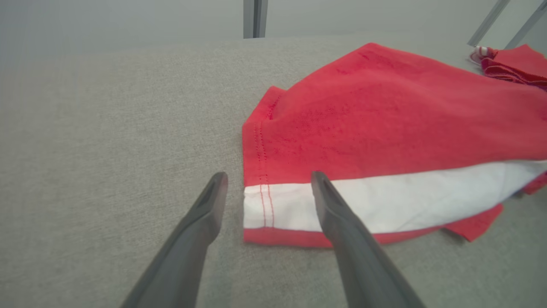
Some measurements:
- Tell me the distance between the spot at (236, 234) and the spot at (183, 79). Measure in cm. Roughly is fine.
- 18 centimetres
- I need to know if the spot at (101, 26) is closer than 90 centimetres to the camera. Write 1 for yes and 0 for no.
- 1
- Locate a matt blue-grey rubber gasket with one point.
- not in this picture
